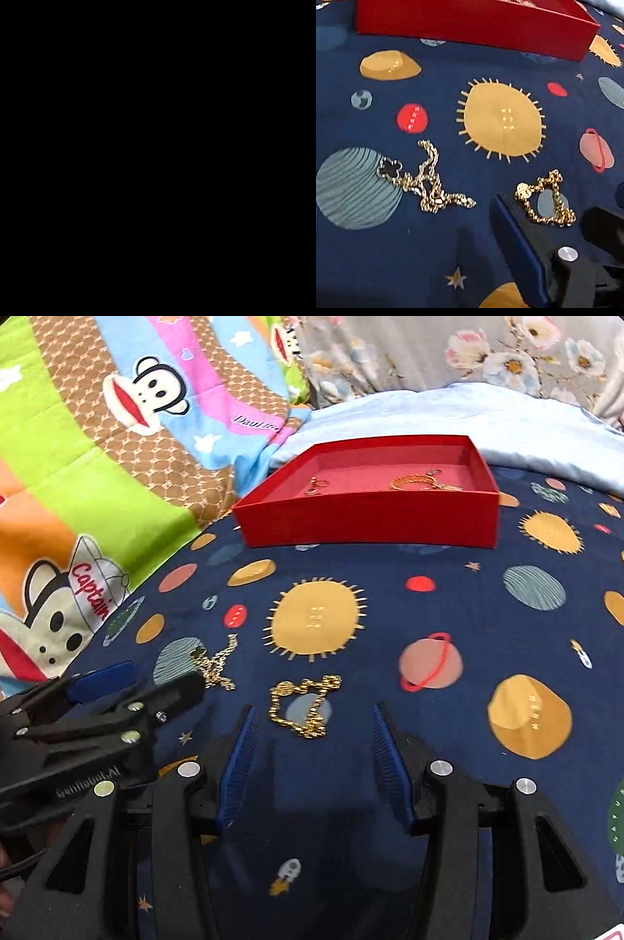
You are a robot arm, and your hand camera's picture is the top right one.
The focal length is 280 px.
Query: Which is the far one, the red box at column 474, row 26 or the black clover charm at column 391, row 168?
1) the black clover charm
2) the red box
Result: 2
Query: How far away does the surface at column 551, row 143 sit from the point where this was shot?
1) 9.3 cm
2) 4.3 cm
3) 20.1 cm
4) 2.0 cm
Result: 3
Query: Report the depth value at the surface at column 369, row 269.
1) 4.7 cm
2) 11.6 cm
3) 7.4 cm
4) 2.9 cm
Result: 2
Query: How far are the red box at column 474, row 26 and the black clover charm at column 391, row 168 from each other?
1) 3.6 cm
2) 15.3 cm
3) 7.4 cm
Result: 2
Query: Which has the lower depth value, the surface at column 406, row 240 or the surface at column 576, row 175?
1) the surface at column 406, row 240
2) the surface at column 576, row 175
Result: 1
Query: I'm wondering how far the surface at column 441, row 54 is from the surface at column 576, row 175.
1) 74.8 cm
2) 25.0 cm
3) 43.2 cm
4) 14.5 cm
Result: 4
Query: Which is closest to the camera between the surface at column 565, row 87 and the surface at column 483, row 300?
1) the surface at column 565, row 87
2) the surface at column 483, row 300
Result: 2
